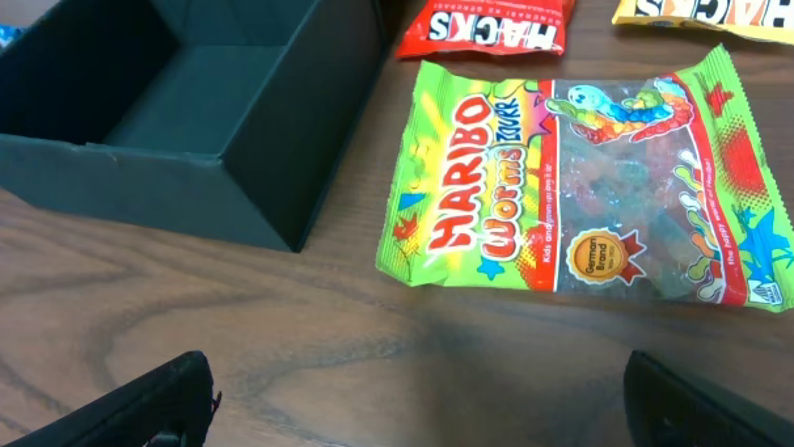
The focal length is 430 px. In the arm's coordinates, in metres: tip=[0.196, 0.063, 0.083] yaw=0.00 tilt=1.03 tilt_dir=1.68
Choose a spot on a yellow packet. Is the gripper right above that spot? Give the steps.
Yellow packet: pixel (772, 19)
Where the gripper would land: (453, 443)
Offset right in the picture ≈ 0.201 m
Offset up in the picture ≈ 0.218 m
Picture right, in the arm's axes = (cos(yaw), sin(yaw)) = (cos(0.00), sin(0.00)) = (1.000, 0.000)
Picture up, in the arm's axes = (-sin(yaw), cos(yaw)) = (0.000, 1.000)
Move = offset right × picture right + offset up × picture up = 0.201 × (1.000, 0.000) + 0.218 × (0.000, 1.000) = (0.201, 0.218) m
Target = tip + move = (0.196, 0.063) + (0.201, 0.218) = (0.397, 0.281) m
Distance to move = √(0.201² + 0.218²) = 0.297 m
Lined up (within 0.02 m)? 0.297 ≥ 0.02, so no
